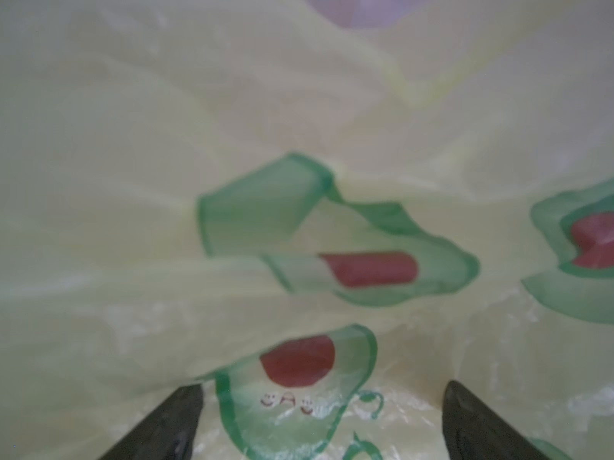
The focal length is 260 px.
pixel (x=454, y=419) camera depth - 7.9 cm
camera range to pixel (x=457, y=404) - 7.9 cm
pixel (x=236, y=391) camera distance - 9.0 cm
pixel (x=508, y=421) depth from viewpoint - 9.7 cm
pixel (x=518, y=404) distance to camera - 9.8 cm
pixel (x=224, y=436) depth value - 9.0 cm
